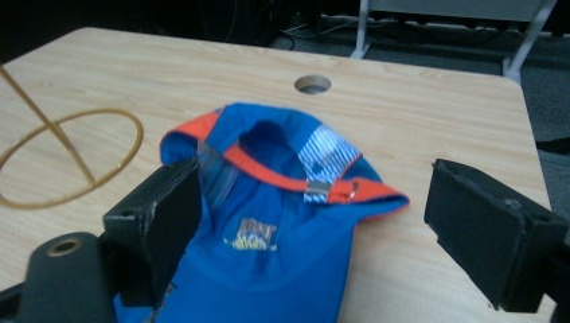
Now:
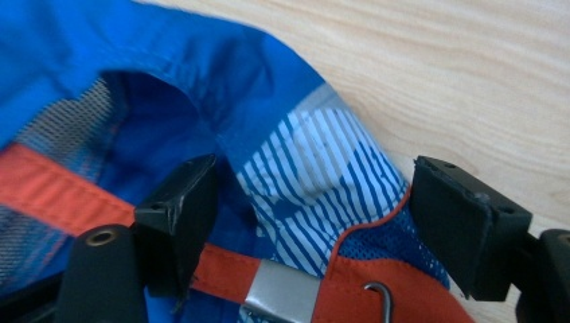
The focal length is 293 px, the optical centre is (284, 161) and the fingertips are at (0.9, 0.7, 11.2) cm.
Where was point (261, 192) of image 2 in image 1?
[307, 161]
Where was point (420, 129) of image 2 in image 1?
[368, 145]
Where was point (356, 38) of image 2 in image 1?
[337, 116]
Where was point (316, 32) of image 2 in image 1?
[320, 116]
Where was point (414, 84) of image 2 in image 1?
[364, 130]
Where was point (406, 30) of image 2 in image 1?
[359, 111]
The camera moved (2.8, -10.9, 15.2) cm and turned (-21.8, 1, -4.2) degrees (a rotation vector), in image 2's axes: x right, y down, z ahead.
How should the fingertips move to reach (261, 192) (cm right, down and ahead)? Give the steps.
Match in image 1: (307, 161)
Lens distortion: small
Corrected for the turn = (307, 161) rotated by (21.8, -1, 4.2) degrees = (308, 46)
Shift in y = 46 − 192 = -146 px
Pixels from centre = 46 − 161 = -115 px
Depth = (focal length × move down − pixels from centre × move ahead) ÷ shift = (293 × (-10.9) − (-115) × 15.2) ÷ (-146) = (-3193.7 − (-1748)) ÷ (-146) = -1445.7 ÷ (-146) = 9.9 cm
Right of the camera = (x − centre x) × depth ÷ focal length = (261 − 284) × 9.9 ÷ 293 = -0.8 cm
Down from the camera = (y − centre y) × depth ÷ focal length = (192 − 161) × 9.9 ÷ 293 = 1.0 cm
Offset = (right, down, depth) − fingertips = (-0.8, 1.0, 9.9) − (0.9, 0.7, 11.2) = (-1.7, 0.3, -1.3) cm
Between the fingers? yes
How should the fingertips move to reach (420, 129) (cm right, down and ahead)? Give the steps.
Match in image 1: (368, 145)
Lens distortion: small
Corrected for the turn = (368, 145) rotated by (21.8, -1, 4.2) degrees = (376, 32)
Shift in y = 32 − 129 = -97 px
Pixels from centre = 32 − 161 = -129 px
Depth = (focal length × move down − pixels from centre × move ahead) ÷ shift = (293 × (-10.9) − (-129) × 15.2) ÷ (-97) = (-3193.7 − (-1960.8)) ÷ (-97) = -1232.9 ÷ (-97) = 12.7 cm
Right of the camera = (x − centre x) × depth ÷ focal length = (420 − 284) × 12.7 ÷ 293 = 5.9 cm
Down from the camera = (y − centre y) × depth ÷ focal length = (129 − 161) × 12.7 ÷ 293 = -1.4 cm
Offset = (right, down, depth) − fingertips = (5.9, -1.4, 12.7) − (0.9, 0.7, 11.2) = (5.0, -2.1, 1.5) cm
Between the fingers? no
